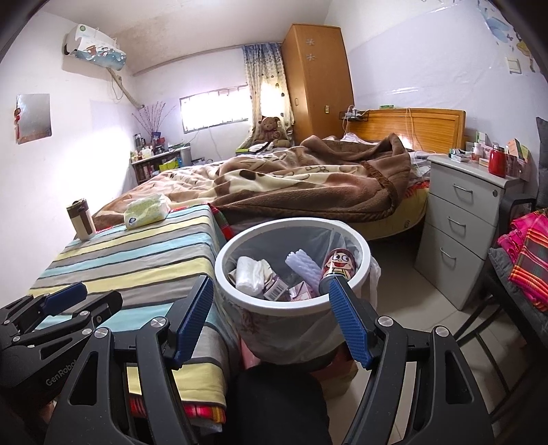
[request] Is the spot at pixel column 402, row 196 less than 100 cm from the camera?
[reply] yep
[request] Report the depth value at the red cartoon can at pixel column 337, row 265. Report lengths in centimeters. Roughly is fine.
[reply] Somewhere near 29 cm.
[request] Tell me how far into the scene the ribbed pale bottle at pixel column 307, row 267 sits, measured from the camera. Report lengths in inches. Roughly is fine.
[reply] It's 13 in away.
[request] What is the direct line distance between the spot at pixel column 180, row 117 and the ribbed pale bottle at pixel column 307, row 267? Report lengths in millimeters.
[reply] Straight line: 2912 mm.
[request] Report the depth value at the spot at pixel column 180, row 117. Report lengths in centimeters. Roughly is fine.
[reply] Close to 243 cm.
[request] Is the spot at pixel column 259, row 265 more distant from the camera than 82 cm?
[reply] nope
